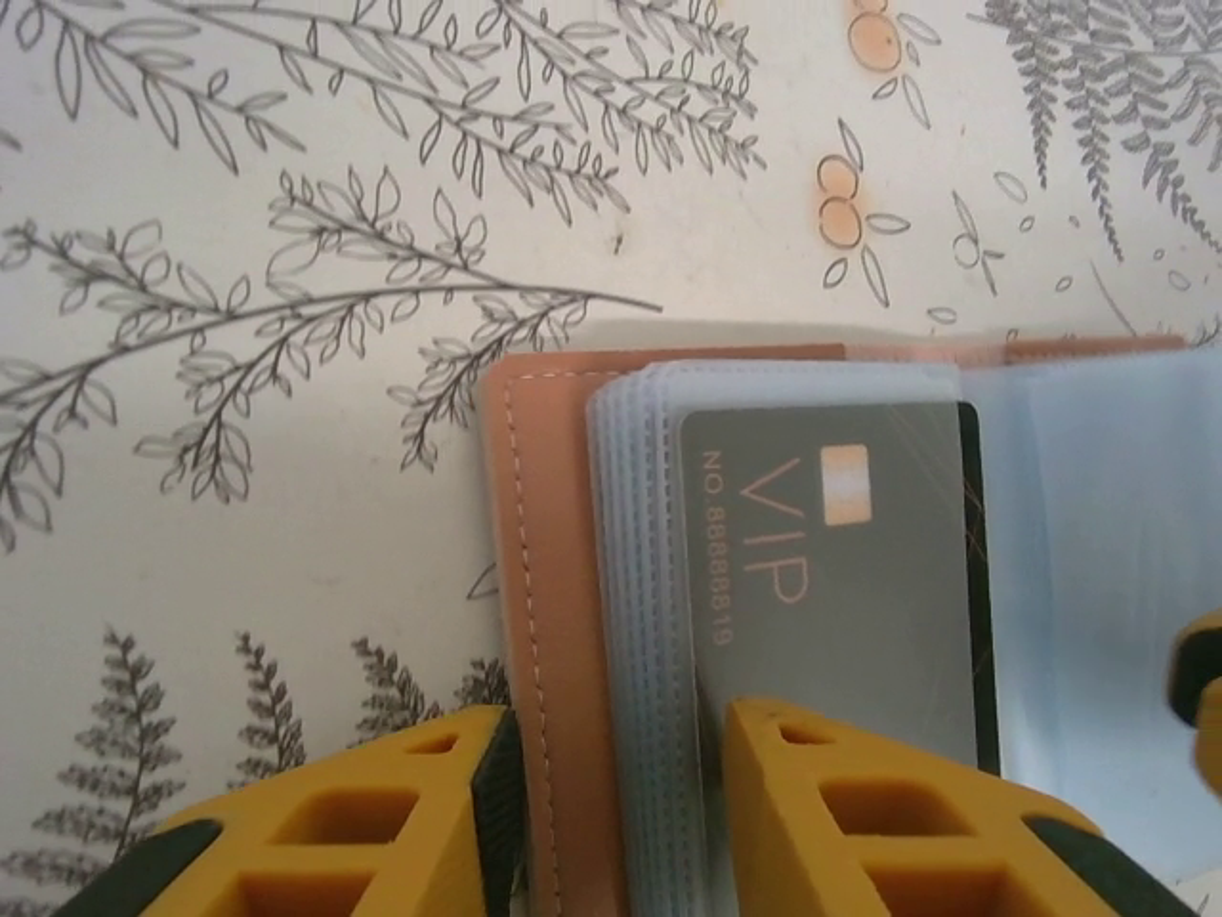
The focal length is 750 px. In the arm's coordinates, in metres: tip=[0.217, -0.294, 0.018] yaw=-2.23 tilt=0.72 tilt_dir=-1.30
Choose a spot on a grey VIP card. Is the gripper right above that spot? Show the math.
Grey VIP card: pixel (841, 554)
Spot straight below the gripper: (618, 739)
Error right in the image ≈ 0.031 m
Error up in the image ≈ 0.022 m
Image right, in the arm's axes = (cos(yaw), sin(yaw)) = (cos(-2.23), sin(-2.23)) = (-0.612, -0.790)
Image up, in the arm's axes = (-sin(yaw), cos(yaw)) = (0.790, -0.612)
Move = error right * image right + error up * image up = 0.031 * (-0.612, -0.790) + 0.022 * (0.790, -0.612) = (-0.002, -0.038) m
New position = tip + move = (0.217, -0.294) + (-0.002, -0.038) = (0.215, -0.332) m
Distance to move = sqrt((-0.002)^2 + (-0.038)^2) = 0.038 m
Lined up (within 0.02 m)? 0.038 >= 0.02, so no
